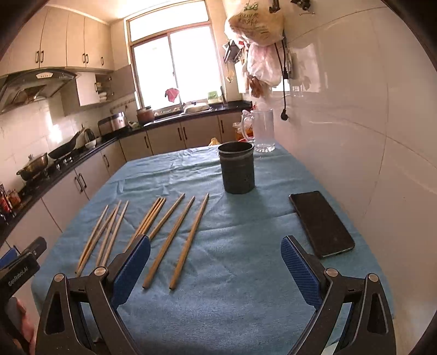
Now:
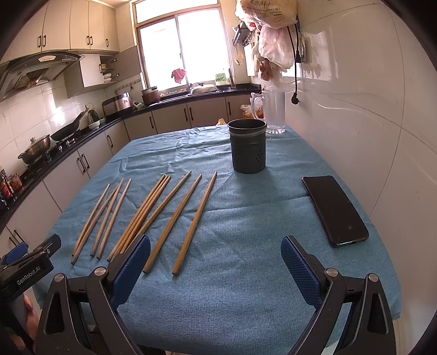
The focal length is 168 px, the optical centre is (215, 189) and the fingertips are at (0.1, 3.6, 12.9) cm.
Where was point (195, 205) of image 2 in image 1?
[189, 225]
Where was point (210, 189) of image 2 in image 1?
[203, 210]
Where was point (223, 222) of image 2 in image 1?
[215, 241]
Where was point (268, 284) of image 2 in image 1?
[257, 296]
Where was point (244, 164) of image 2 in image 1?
[234, 185]
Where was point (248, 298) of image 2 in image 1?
[238, 308]
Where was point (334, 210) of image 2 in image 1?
[320, 224]
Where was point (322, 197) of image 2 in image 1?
[309, 212]
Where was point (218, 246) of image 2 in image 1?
[210, 263]
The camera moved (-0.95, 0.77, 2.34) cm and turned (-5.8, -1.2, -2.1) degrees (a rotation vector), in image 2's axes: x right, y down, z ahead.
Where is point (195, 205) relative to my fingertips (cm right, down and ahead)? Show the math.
Match in image 1: (189, 225)
Lens distortion: small
With the camera's turn undone = (189, 225) rotated by (5.8, 1.2, 2.1) degrees = (192, 207)
Parallax in x = 192 - 195 = -3 px, too small to triangulate
Estimated depth ~ 29.0 cm
Right of the camera = (x - centre x) * depth / focal length = (195 - 215) * 29.0 / 168 = -3.5 cm
Down from the camera = (y - centre y) * depth / focal length = (205 - 189) * 29.0 / 168 = 2.8 cm
Offset = (right, down, depth) - fingertips = (-3.5, 2.8, 29.0) - (0.1, 3.6, 12.9) = (-3.6, -0.8, 16.1) cm
Between the fingers? no
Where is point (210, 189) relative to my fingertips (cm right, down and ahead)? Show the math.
Match in image 1: (203, 210)
Lens distortion: small
With the camera's turn undone = (203, 210) rotated by (5.8, 1.2, 2.1) degrees = (206, 192)
Parallax in x = 206 - 210 = -4 px, too small to triangulate
Estimated depth ~ 32.0 cm
Right of the camera = (x - centre x) * depth / focal length = (210 - 215) * 32.0 / 168 = -1.0 cm
Down from the camera = (y - centre y) * depth / focal length = (189 - 189) * 32.0 / 168 = 0.0 cm
Offset = (right, down, depth) - fingertips = (-1.0, 0.0, 32.0) - (0.1, 3.6, 12.9) = (-1.1, -3.6, 19.1) cm
Between the fingers? no
